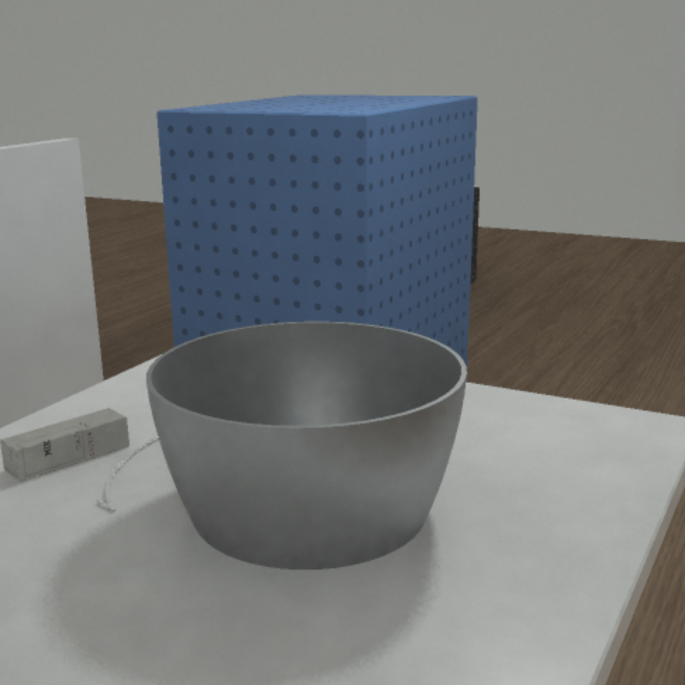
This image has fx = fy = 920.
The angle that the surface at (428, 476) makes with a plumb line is 14°.
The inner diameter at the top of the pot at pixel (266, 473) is 9 inches.
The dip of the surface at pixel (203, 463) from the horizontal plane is 80°.
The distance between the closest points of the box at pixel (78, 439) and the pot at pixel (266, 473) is 4 inches.
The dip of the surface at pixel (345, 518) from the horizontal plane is 75°.
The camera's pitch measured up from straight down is 72°.
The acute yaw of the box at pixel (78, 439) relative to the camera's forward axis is 47°.
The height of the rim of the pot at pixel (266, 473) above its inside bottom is 4 inches.
